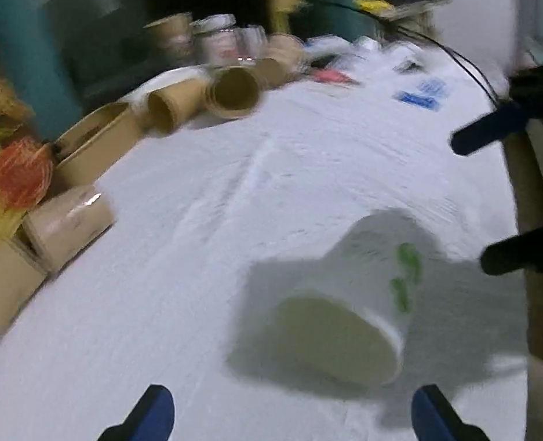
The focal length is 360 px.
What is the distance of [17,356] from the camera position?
10.04 inches

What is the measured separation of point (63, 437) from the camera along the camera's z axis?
0.189m

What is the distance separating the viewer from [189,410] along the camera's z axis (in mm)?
193

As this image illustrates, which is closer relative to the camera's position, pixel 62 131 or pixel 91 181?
pixel 91 181

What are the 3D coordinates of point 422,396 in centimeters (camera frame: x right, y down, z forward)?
(4.8, 5.4, 9.5)

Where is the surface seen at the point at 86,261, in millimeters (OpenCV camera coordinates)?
(-189, 34, 327)

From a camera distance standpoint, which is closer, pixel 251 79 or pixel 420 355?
pixel 420 355

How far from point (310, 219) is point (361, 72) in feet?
1.060

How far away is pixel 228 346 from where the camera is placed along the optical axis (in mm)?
224

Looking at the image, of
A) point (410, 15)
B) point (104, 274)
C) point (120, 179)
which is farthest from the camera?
point (410, 15)

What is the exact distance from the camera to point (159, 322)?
0.821 ft

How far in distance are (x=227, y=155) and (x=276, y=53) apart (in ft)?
0.681

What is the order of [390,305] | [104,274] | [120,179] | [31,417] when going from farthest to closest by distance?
1. [120,179]
2. [104,274]
3. [31,417]
4. [390,305]

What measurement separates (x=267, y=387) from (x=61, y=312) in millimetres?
214

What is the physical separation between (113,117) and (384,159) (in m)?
0.422

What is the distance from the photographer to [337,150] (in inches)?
14.48

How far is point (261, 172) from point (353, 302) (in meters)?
0.238

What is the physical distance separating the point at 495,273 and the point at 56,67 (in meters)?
0.580

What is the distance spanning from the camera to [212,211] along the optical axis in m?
0.335

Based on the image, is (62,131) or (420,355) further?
(62,131)

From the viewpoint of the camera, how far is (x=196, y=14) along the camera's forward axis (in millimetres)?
1048

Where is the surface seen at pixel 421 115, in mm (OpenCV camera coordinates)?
(179, -136, 399)

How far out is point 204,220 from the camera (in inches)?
12.87
